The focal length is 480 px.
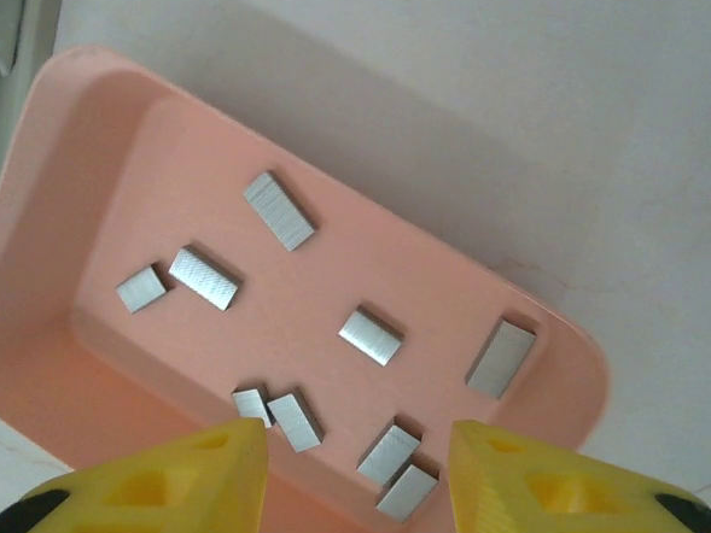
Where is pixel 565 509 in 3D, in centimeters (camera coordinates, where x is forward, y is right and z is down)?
(7.3, 3.3, 3.8)

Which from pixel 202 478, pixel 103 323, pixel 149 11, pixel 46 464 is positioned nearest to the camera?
pixel 202 478

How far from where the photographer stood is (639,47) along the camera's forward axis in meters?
0.139

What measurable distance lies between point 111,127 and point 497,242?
0.137m

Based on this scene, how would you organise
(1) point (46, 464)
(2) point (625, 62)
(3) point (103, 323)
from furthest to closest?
1. (1) point (46, 464)
2. (3) point (103, 323)
3. (2) point (625, 62)

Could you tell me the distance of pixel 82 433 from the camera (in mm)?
172

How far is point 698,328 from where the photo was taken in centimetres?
15.2

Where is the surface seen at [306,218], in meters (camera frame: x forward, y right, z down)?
(0.166, -0.017, -0.017)

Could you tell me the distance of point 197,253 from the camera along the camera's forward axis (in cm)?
17.7

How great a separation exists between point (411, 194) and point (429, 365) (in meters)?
0.061

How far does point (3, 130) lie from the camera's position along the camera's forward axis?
175 mm

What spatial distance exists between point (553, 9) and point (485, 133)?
0.040m

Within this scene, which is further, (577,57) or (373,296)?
(373,296)

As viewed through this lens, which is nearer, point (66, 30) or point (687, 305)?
point (687, 305)

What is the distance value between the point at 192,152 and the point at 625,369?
16.9 centimetres

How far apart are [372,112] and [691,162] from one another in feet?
0.324

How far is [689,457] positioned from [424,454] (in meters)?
0.091

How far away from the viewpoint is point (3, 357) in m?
0.171

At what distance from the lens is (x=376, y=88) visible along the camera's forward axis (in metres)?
0.156

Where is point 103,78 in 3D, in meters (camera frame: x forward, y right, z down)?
(0.144, -0.077, -0.058)

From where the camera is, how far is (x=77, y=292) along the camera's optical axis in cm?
19.3

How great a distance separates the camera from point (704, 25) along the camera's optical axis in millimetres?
135

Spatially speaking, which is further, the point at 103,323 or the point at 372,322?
the point at 103,323
